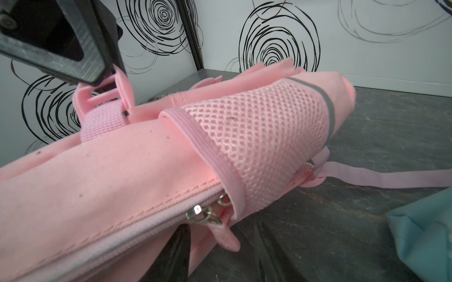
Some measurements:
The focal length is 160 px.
Give the two-axis move, ignoring depth, that centers the gripper on the bag near (195, 158). A rough figure will do. Reply in plain English.

Slide 1 cm left and 5 cm up.

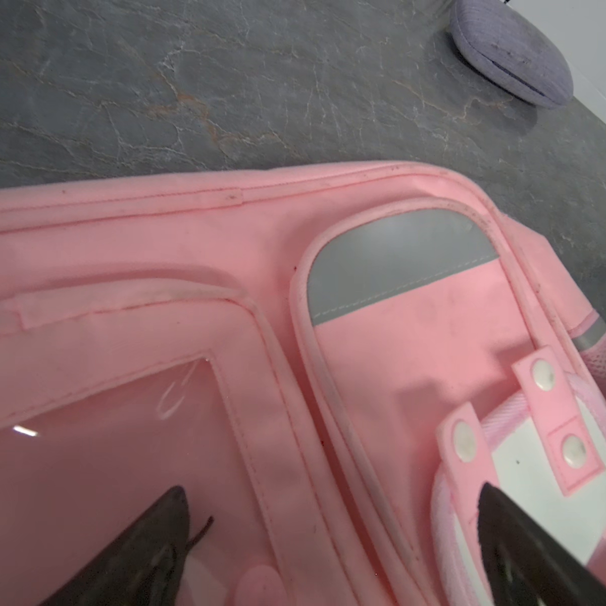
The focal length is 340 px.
Give the two-axis move, ignoring depth, that centers the gripper on the bag near (235, 337). A rough figure will do. Reply in plain English.

Slide 3 cm left and 3 cm up.

